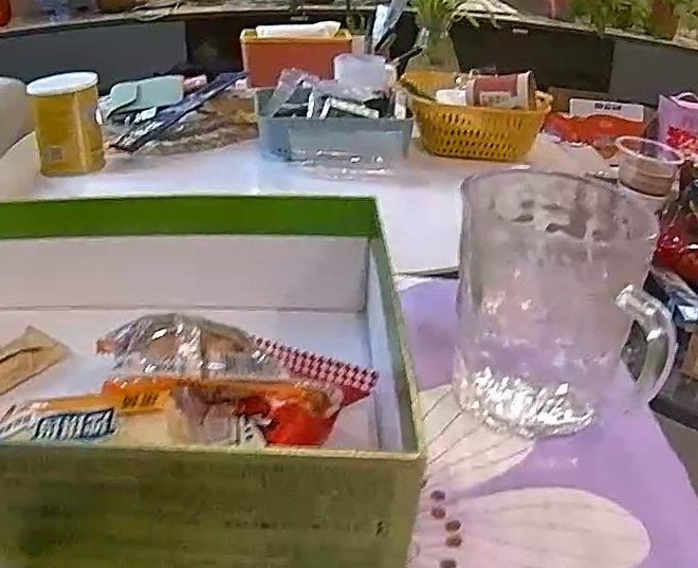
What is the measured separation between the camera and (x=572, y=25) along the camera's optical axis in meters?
2.424

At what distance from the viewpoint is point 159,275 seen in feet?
1.381

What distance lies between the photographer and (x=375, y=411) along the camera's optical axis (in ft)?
1.152

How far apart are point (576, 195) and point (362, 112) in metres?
0.600

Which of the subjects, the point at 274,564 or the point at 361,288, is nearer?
the point at 274,564

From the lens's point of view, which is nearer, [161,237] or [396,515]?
[396,515]

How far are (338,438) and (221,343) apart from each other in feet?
0.216

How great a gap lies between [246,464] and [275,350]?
0.457 ft

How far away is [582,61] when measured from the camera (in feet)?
8.135

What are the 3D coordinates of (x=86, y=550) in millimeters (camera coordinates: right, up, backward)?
(-87, -88, -241)

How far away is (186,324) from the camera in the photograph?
32.8 cm

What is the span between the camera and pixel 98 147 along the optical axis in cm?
95.1

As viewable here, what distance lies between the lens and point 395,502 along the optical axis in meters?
0.233

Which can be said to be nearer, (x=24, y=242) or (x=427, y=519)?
(x=427, y=519)

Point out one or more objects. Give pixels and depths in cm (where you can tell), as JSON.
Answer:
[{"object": "green box", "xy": [50, 507], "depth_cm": 23.1}, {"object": "glass mug", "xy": [546, 304]}]

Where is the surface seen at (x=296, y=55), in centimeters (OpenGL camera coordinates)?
(-6.8, 36.0, -120.4)

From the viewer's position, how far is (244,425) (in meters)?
0.292

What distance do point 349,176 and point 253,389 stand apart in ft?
2.077
